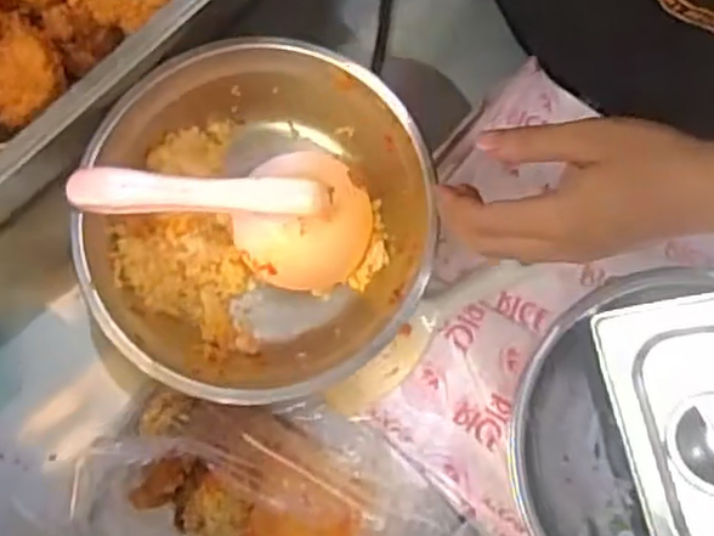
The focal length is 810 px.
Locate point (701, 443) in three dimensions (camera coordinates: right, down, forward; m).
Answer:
(0.211, 0.104, 0.547)

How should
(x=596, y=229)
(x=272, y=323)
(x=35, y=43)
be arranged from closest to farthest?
(x=596, y=229), (x=35, y=43), (x=272, y=323)

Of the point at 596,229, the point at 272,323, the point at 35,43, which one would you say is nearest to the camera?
the point at 596,229

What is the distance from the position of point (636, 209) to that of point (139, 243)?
31.8 centimetres

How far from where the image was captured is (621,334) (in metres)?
0.554

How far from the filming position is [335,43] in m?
0.758

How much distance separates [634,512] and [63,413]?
0.389 m

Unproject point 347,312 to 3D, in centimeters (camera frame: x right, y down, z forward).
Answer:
(-0.8, 2.8, 56.4)

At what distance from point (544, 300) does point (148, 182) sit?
286 millimetres

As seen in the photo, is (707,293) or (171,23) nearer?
(171,23)

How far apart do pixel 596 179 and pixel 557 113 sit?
0.196 meters

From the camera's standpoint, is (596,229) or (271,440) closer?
(596,229)

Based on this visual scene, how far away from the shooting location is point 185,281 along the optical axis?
1.866 feet

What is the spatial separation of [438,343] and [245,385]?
0.150 m

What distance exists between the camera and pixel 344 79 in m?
0.534

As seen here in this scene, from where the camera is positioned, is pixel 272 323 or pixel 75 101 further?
pixel 272 323

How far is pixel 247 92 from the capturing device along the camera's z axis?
57.2cm

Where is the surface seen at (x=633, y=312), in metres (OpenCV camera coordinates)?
(0.175, 0.025, 0.550)

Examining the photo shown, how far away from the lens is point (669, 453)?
1.823ft

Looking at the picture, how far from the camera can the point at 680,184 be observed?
0.416m

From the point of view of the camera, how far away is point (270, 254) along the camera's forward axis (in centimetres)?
54.2

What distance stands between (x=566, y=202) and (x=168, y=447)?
26.9cm

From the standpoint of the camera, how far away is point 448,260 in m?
0.591
